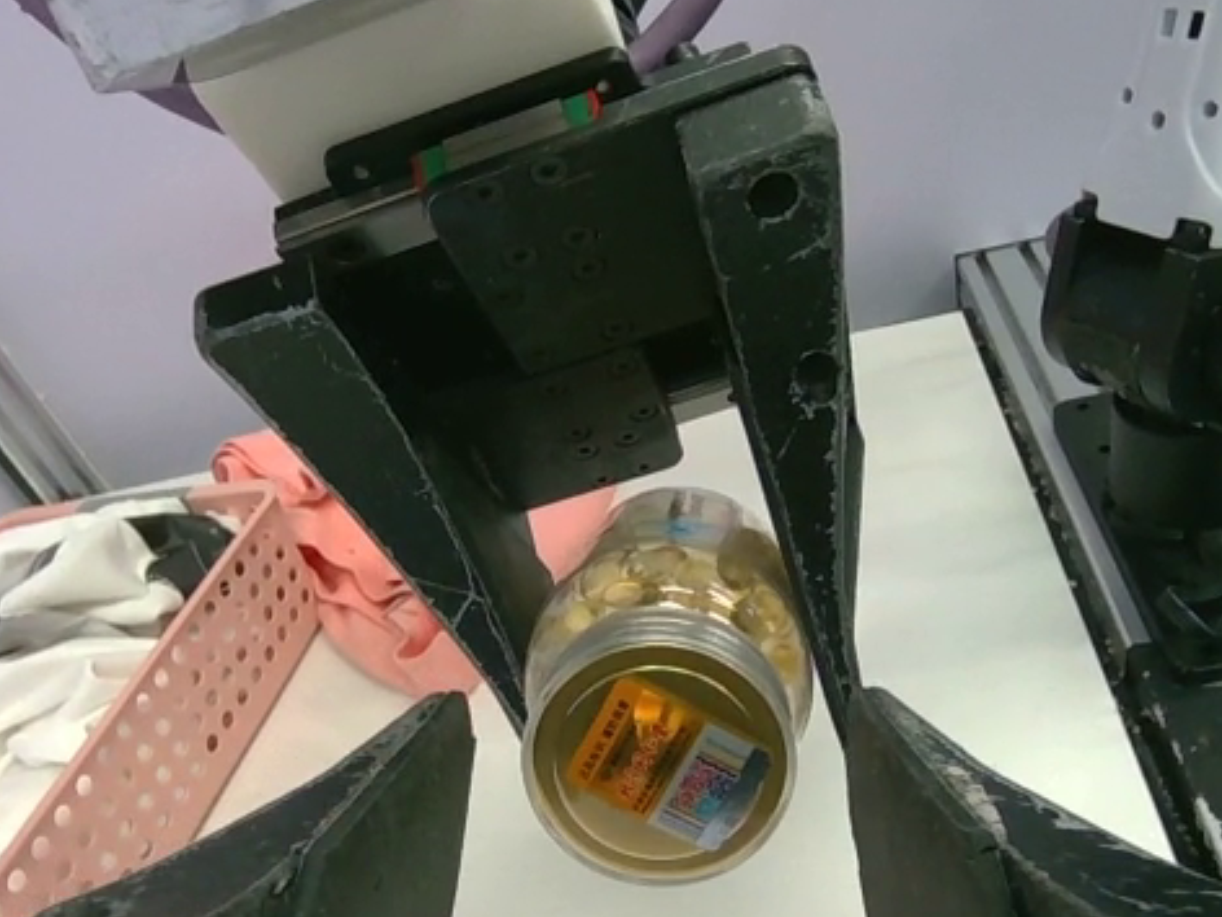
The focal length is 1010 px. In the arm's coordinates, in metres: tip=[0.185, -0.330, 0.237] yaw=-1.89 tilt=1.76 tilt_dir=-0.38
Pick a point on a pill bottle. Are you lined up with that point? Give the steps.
Pill bottle: pixel (669, 656)
Spot straight below the gripper: (654, 708)
Error right in the image ~ 0.004 m
Error up in the image ~ -0.001 m
Image right, in the arm's axes = (cos(yaw), sin(yaw)) = (cos(-1.89), sin(-1.89)) = (-0.314, -0.949)
Image up, in the arm's axes = (-sin(yaw), cos(yaw)) = (0.949, -0.314)
Move = error right * image right + error up * image up = 0.004 * (-0.314, -0.949) + (-0.001) * (0.949, -0.314) = (-0.002, -0.003) m
New position = tip + move = (0.185, -0.330) + (-0.002, -0.003) = (0.183, -0.333) m
Distance to move = sqrt((-0.002)**2 + (-0.003)**2) = 0.004 m
Lined up (within 0.02 m)? 0.004 < 0.02, so yes
